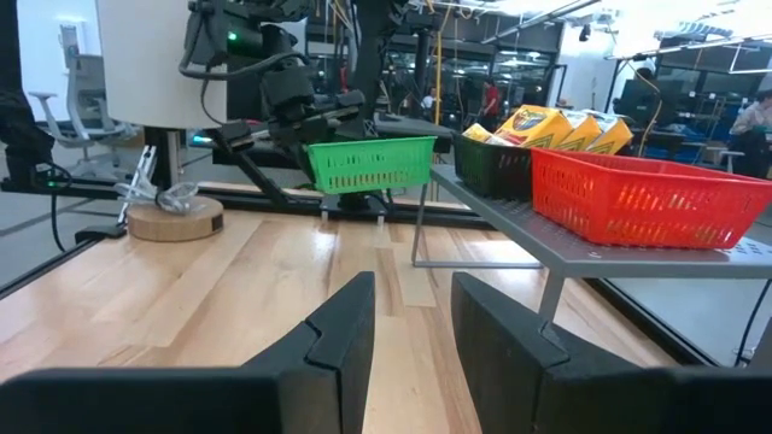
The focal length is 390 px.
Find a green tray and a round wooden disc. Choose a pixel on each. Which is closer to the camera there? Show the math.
Green tray: pixel (370, 164), depth ≈ 47.7 cm
Round wooden disc: pixel (157, 224), depth ≈ 56.9 cm
Compare the depths: 47.7 < 56.9
Closer to the camera: green tray
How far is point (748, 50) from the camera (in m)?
3.607
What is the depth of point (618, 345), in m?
0.446
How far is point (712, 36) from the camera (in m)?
3.697
